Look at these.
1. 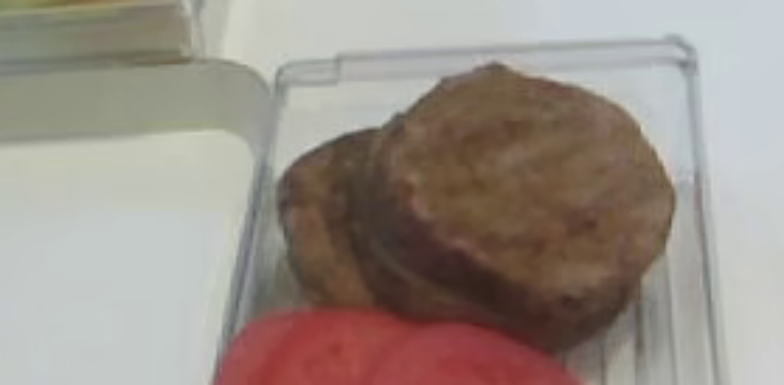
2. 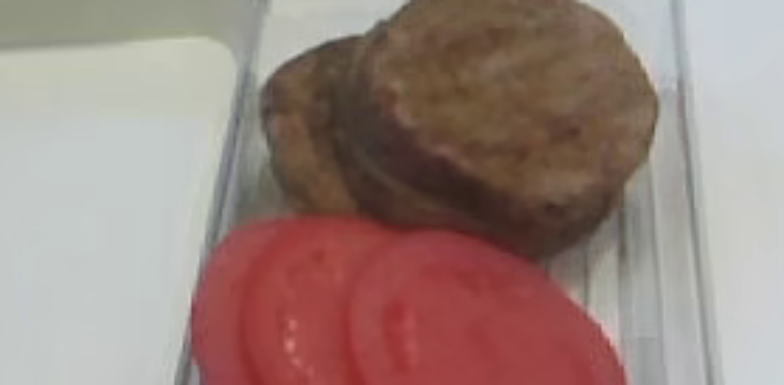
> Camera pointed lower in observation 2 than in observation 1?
Yes
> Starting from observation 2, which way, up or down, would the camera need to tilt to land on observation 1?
Up
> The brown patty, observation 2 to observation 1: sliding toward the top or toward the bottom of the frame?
Toward the bottom
